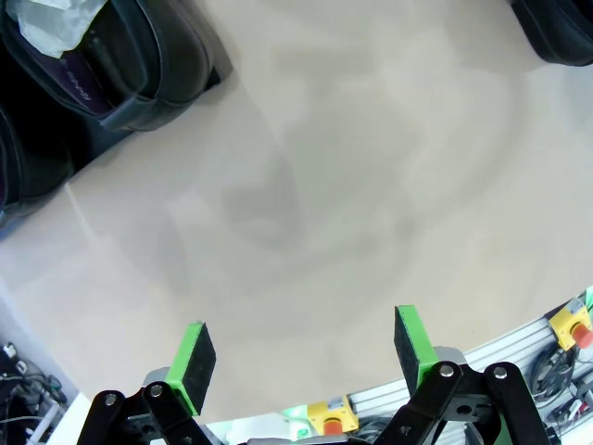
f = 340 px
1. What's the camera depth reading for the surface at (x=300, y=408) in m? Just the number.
0.562
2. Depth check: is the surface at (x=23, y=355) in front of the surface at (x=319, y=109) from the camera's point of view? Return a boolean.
false
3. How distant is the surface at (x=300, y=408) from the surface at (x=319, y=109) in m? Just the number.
0.520
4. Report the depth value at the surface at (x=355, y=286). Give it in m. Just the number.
0.337
